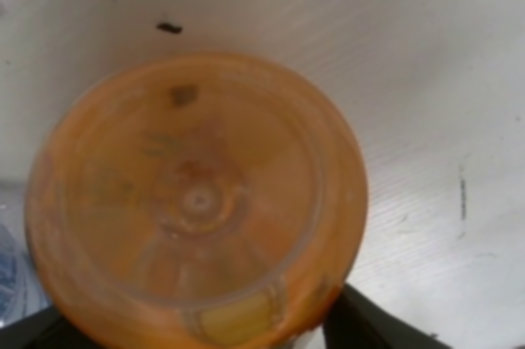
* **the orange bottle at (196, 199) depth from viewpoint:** 10.1 cm
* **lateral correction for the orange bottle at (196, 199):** Left by 0.3 cm
